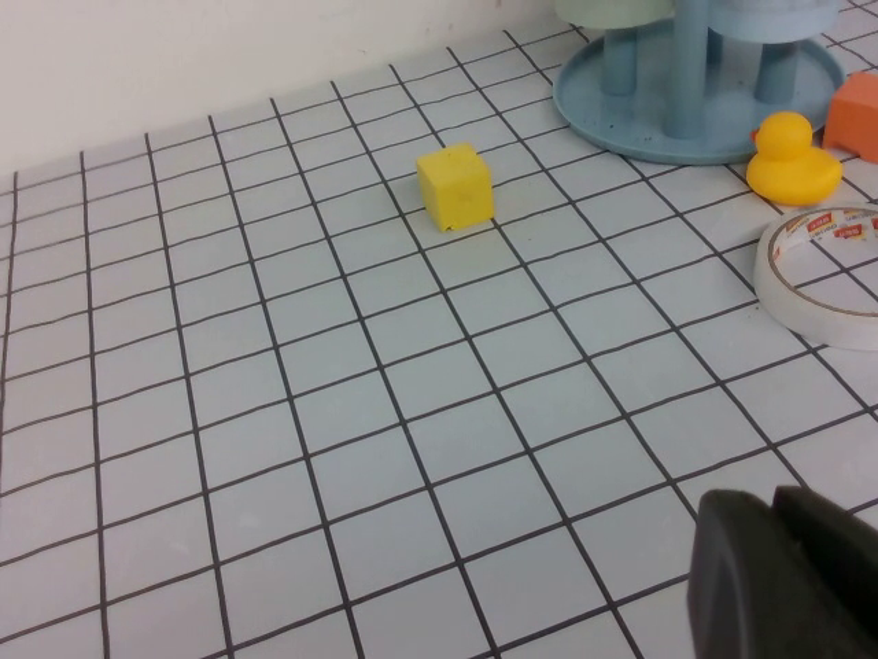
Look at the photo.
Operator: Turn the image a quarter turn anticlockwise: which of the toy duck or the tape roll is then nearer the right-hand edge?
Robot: the tape roll
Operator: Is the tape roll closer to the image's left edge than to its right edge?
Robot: no
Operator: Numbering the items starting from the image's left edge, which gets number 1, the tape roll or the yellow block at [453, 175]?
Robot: the yellow block
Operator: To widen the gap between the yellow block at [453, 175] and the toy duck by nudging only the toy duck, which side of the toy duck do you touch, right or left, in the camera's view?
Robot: left
